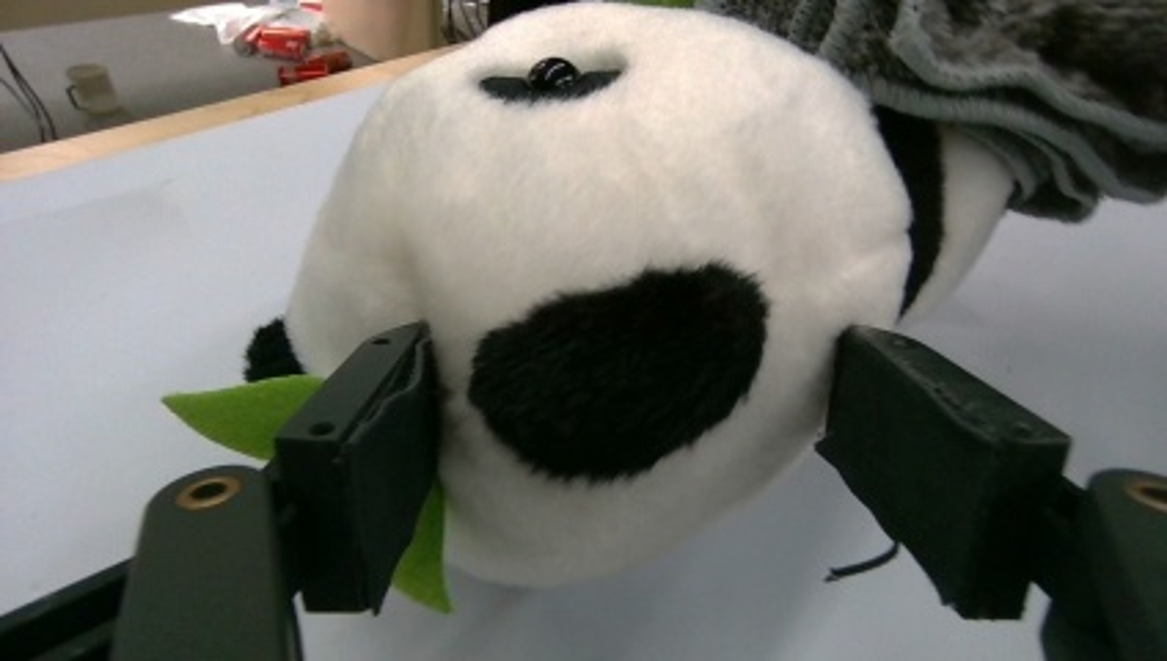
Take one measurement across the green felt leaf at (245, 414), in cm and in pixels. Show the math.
Physical size ≈ 1.3 cm
Endpoints: (241, 386), (252, 454)
Apparent size = √((252 - 241)² + (454 - 386)²) = 69 px
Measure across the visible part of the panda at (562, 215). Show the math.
Physical size ≈ 11.1 cm
Endpoints: (407, 75), (812, 440)
Apparent size = √((812 - 407)² + (440 - 75)²) = 545 px
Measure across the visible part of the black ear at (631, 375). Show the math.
Physical size ≈ 4.6 cm
Endpoints: (484, 418), (764, 337)
Apparent size = √((764 - 484)² + (418 - 337)²) = 291 px
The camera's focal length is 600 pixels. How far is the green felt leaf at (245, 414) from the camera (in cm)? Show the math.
Depth = focal length × physical size / apparent size = 600 × 1.3 / 69 = 11.3 cm
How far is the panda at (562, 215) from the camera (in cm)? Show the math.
Depth = focal length × physical size / apparent size = 600 × 11.1 / 545 = 12.2 cm
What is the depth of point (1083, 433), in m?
0.232
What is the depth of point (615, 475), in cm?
11.2
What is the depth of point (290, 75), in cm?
159.6
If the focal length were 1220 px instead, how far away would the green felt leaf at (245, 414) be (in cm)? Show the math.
Depth = focal length × physical size / apparent size = 1220 × 1.3 / 69 = 23.0 cm
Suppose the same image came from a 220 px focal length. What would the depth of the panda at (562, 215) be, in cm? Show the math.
Depth = focal length × physical size / apparent size = 220 × 11.1 / 545 = 4.5 cm
